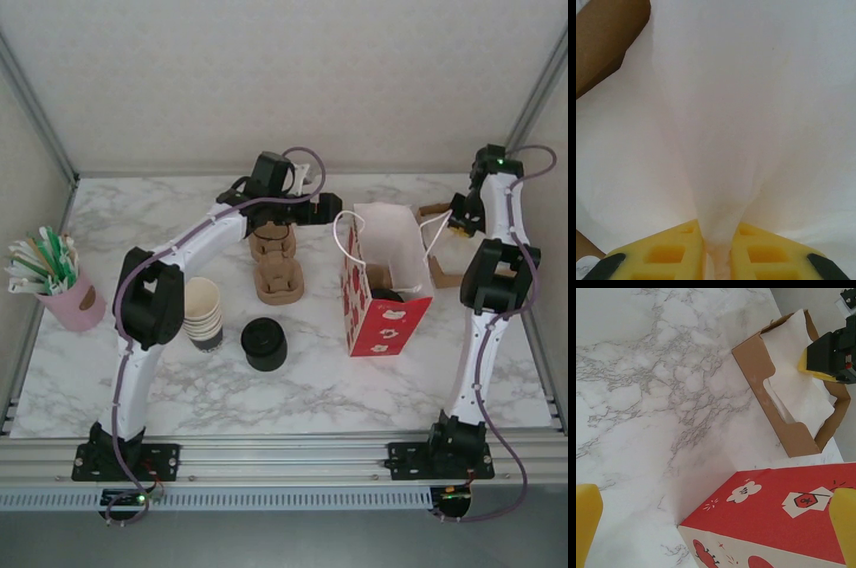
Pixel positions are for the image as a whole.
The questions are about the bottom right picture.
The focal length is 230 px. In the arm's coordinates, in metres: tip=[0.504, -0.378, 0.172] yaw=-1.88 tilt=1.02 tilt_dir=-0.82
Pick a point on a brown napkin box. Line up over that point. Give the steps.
Brown napkin box: pixel (768, 399)
Going straight down, the gripper lands at: (612, 499)
Error right in the picture ≈ 0.205 m
Error up in the picture ≈ 0.155 m
Picture right, in the arm's axes = (cos(yaw), sin(yaw)) = (cos(-1.88), sin(-1.88)) = (-0.304, -0.953)
Picture up, in the arm's axes = (-sin(yaw), cos(yaw)) = (0.953, -0.304)
Move = error right × picture right + error up × picture up = 0.205 × (-0.304, -0.953) + 0.155 × (0.953, -0.304) = (0.085, -0.242) m
Goal = tip + move = (0.504, -0.378) + (0.085, -0.242) = (0.589, -0.620) m
Length of the move = √(0.085² + (-0.242)²) = 0.256 m
Lined up to begin with (within 0.02 m)? 0.256 ≥ 0.02, so no
